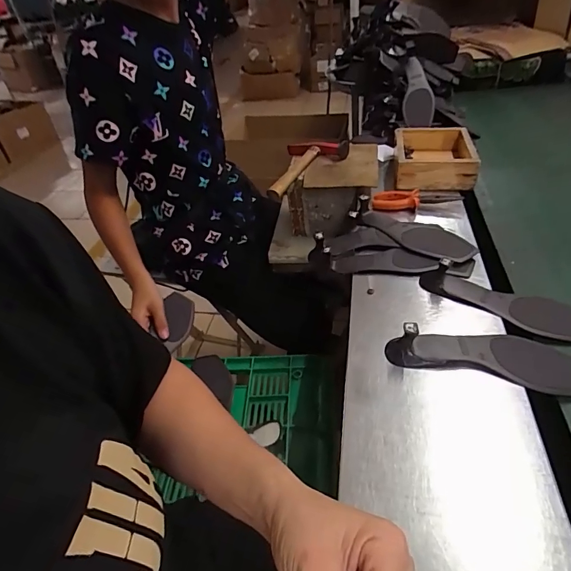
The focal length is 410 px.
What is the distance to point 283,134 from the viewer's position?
1508 millimetres

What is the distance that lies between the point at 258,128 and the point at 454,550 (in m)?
1.544

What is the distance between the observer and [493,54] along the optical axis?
1.492 m

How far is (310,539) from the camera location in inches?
9.07

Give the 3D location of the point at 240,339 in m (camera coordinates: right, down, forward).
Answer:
(-0.169, 0.204, 1.536)

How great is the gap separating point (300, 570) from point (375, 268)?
0.478m

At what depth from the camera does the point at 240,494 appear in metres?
0.296

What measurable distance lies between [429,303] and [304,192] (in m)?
0.415

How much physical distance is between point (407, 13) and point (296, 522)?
4.523 feet

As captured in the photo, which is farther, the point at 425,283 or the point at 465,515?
the point at 425,283

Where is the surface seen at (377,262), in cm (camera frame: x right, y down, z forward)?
(14.7, -3.7, 64.8)

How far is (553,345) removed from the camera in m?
0.510

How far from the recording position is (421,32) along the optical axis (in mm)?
1175

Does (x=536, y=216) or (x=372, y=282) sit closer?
(x=372, y=282)

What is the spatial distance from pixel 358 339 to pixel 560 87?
1.444 m

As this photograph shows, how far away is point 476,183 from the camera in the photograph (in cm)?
81.2

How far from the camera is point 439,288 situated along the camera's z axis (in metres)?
0.590

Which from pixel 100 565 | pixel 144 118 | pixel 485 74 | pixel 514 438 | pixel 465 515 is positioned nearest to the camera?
pixel 100 565

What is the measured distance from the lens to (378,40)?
120.7cm

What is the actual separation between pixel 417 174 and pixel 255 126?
1016 millimetres

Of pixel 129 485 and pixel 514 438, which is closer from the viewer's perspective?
pixel 129 485

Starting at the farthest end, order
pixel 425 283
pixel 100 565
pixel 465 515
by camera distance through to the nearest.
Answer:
1. pixel 425 283
2. pixel 465 515
3. pixel 100 565

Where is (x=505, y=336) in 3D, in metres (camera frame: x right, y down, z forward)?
(0.277, 0.065, 0.512)
